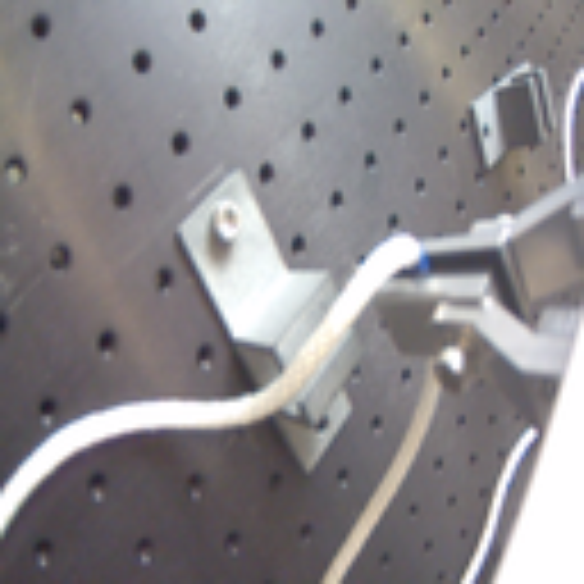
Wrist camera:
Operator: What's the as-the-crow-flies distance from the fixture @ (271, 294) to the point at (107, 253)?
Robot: 58 millimetres
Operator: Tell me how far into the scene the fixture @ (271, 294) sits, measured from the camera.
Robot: 170 millimetres
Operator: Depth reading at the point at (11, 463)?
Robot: 123 millimetres
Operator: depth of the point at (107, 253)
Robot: 141 millimetres
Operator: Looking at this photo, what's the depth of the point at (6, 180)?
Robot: 122 millimetres
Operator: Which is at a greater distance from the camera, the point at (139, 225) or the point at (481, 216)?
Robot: the point at (481, 216)
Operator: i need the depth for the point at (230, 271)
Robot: 163 millimetres
